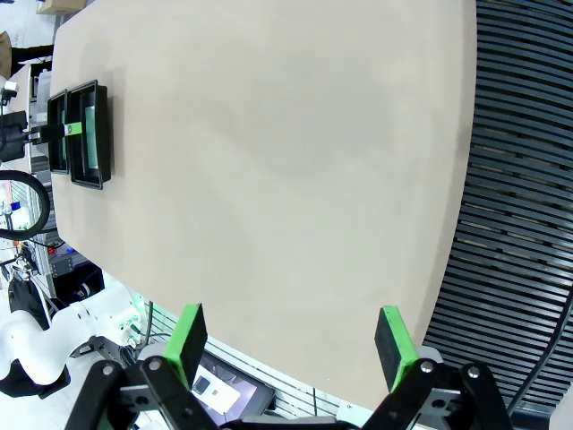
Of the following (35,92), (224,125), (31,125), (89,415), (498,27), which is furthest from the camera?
(35,92)

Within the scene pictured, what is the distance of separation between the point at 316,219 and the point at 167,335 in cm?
65.2

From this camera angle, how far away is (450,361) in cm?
26.6

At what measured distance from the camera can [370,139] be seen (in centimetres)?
28.6

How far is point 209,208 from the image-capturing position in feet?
1.346

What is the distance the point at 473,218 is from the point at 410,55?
5.99 inches

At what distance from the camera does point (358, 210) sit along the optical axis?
308mm

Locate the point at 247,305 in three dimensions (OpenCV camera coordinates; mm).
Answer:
(-51, 109, 416)

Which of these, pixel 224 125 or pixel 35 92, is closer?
pixel 224 125

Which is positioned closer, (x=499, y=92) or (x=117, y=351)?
(x=499, y=92)

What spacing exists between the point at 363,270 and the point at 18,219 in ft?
6.193

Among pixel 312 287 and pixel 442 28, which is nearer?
pixel 442 28

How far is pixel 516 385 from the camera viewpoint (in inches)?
9.09

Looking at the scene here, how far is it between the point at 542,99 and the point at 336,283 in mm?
271

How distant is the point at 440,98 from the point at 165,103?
35.6 centimetres

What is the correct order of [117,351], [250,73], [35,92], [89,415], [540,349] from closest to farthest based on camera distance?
[89,415]
[540,349]
[250,73]
[117,351]
[35,92]

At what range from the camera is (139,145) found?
18.25 inches

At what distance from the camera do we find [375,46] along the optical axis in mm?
259

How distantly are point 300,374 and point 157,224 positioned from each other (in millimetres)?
311

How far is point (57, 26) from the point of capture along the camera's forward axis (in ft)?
7.291

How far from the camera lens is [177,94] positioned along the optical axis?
0.397 m

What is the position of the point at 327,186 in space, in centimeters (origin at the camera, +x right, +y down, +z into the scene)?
(4.2, -3.7, 32.0)

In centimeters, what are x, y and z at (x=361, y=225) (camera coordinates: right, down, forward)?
(7.4, 0.1, 31.0)
